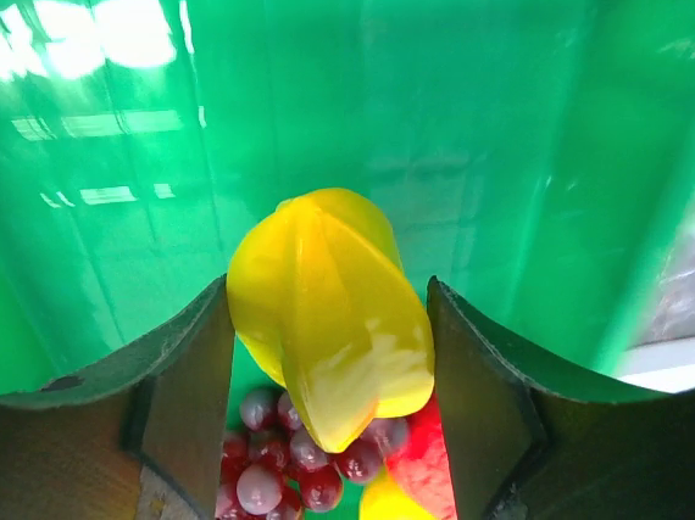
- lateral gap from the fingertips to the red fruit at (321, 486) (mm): left: 7
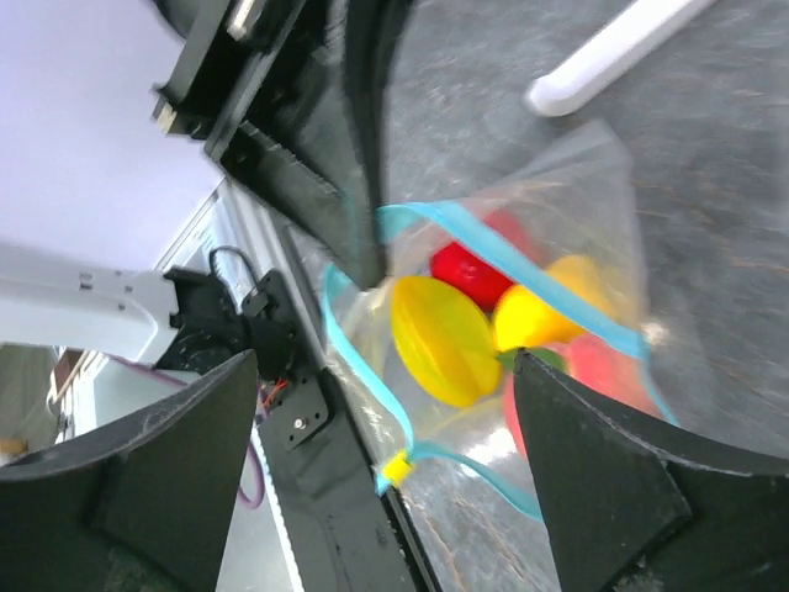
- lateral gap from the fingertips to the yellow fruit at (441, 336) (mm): right: 35
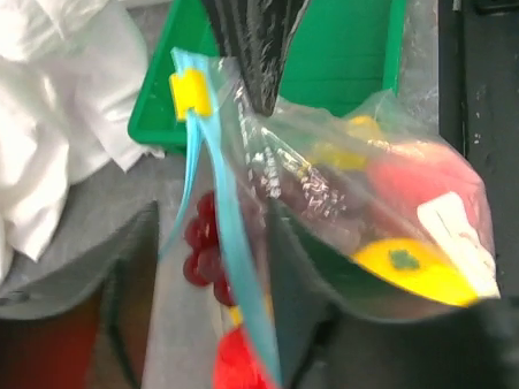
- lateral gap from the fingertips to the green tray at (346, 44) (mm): right: 134
